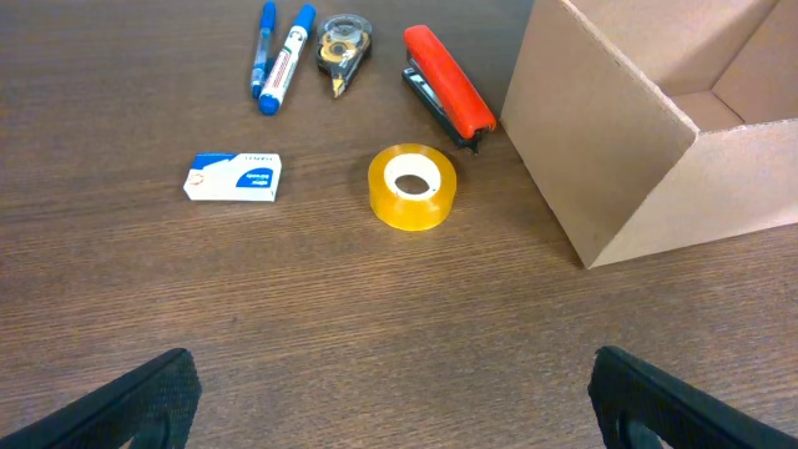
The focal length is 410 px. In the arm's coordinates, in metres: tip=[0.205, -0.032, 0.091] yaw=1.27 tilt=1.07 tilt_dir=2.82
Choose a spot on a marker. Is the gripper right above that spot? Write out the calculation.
Marker: at (276, 87)
Going straight down, the gripper lands at: (389, 435)
Error right in the picture: about -0.087 m
Error up in the picture: about 0.222 m
Picture right, in the arm's axes = (cos(yaw), sin(yaw)) = (cos(1.27), sin(1.27)) = (0.296, 0.955)
Picture up, in the arm's axes = (-sin(yaw), cos(yaw)) = (-0.955, 0.296)
Move = error right * picture right + error up * picture up = -0.087 * (0.296, 0.955) + 0.222 * (-0.955, 0.296) = (-0.238, -0.017) m
Target = tip + move = (0.205, -0.032) + (-0.238, -0.017) = (-0.033, -0.049) m
Length of the move = sqrt((-0.238)^2 + (-0.017)^2) = 0.239 m
Lined up (within 0.02 m)? 0.239 >= 0.02, so no
